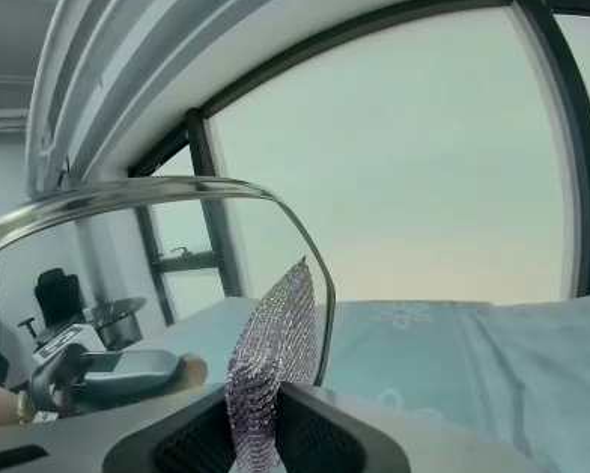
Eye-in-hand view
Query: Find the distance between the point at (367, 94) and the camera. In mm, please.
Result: It's about 873 mm away.
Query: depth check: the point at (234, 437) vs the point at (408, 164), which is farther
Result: My answer is the point at (408, 164).
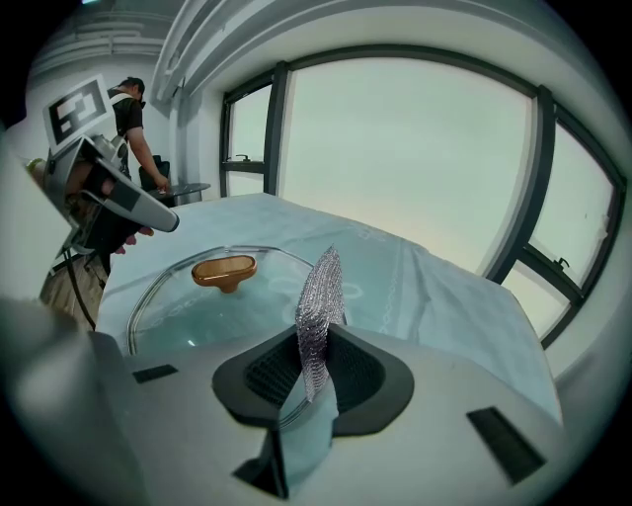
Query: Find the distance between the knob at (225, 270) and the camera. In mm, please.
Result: It's about 146 mm away.
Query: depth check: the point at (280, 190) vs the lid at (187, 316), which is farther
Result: My answer is the point at (280, 190).
